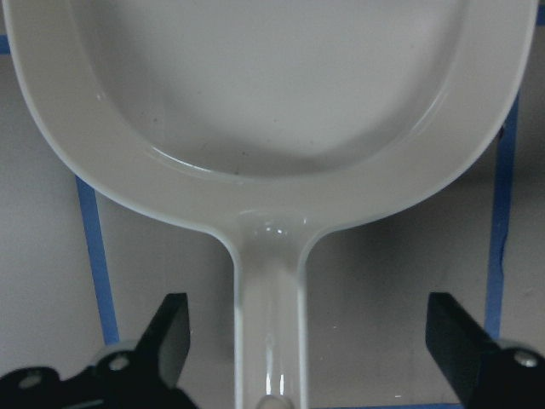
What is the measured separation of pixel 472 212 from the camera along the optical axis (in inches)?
9.16

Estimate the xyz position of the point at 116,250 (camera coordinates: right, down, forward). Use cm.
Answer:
(-9.8, 2.8, 23.9)

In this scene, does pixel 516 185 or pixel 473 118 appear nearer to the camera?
pixel 473 118

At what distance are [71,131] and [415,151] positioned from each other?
0.173 m

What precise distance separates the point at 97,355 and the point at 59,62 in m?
0.177

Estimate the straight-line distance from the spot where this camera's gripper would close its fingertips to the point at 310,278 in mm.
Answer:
84

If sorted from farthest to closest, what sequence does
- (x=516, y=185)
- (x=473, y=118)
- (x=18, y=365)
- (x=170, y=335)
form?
1. (x=18, y=365)
2. (x=516, y=185)
3. (x=473, y=118)
4. (x=170, y=335)

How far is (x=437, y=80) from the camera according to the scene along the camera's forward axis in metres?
0.212

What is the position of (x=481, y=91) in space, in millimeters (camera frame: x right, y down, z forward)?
(95, -52, 186)

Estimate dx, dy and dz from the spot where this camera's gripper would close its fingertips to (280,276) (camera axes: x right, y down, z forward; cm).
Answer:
(-1.1, -0.4, 2.9)

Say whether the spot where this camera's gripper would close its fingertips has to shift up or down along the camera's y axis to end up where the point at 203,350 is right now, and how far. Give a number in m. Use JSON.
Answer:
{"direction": "down", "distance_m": 0.055}

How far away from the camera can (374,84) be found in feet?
0.701

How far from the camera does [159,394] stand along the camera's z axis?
8.0cm

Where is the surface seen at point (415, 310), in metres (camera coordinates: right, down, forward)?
(0.084, 0.066, 0.247)

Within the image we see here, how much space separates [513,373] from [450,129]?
134 millimetres

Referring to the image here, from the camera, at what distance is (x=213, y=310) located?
24.7 cm

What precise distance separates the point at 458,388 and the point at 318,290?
0.422 feet

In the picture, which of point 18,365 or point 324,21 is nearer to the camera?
point 324,21

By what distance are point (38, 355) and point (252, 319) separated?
16.4cm

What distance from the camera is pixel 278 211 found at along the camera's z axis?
199mm

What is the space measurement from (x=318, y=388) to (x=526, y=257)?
15.2cm

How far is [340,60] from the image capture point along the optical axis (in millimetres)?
211

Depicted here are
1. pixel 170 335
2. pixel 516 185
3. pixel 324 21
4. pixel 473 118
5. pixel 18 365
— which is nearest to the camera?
pixel 170 335

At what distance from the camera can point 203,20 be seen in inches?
8.16

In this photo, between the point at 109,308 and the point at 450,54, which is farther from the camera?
the point at 109,308

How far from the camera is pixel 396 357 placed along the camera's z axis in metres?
0.254

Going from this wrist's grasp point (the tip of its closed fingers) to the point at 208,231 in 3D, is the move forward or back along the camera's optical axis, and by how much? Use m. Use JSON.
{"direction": "forward", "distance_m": 0.031}
